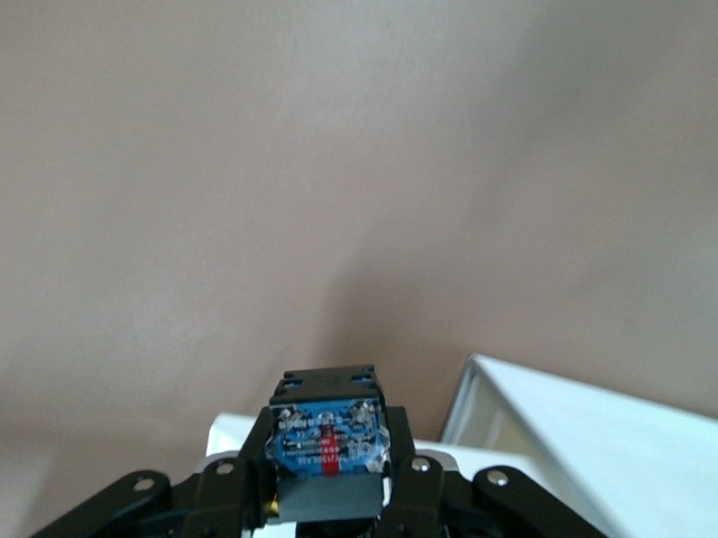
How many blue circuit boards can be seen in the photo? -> There is one blue circuit board in view.
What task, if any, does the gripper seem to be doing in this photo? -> No clear task is under way, as the gripper doesn't appear to be handling anything.
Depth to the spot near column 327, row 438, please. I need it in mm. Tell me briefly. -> 126 mm, roughly.
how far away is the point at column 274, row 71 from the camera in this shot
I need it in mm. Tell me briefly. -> I'd say 376 mm.
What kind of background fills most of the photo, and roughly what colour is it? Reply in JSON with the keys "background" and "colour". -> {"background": "plain, smooth surface", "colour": "greyish beige"}
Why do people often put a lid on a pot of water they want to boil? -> A lid traps heat, so the water boils sooner.
